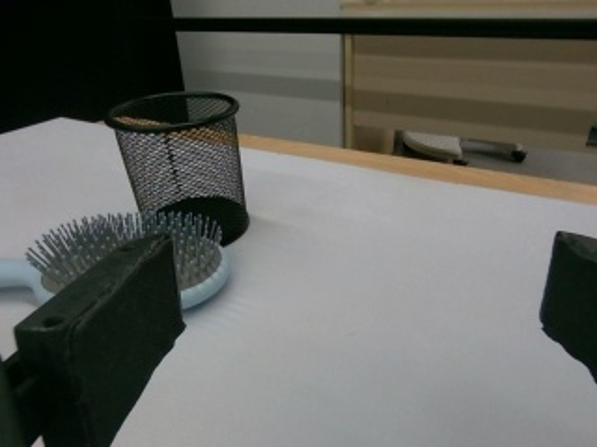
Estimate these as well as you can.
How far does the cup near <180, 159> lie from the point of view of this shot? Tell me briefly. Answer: The camera sees the cup near <180, 159> at a depth of 10.5 in.
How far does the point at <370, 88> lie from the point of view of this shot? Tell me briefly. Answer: The camera sees the point at <370, 88> at a depth of 56.2 in.
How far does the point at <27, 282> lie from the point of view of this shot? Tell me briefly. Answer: The camera sees the point at <27, 282> at a depth of 10.6 in.
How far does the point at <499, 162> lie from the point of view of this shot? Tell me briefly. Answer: The camera sees the point at <499, 162> at a depth of 72.4 in.
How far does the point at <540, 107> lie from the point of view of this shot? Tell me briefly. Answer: The camera sees the point at <540, 107> at a depth of 46.5 in.
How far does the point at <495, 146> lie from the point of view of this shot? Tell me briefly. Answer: The camera sees the point at <495, 146> at a depth of 78.2 in.
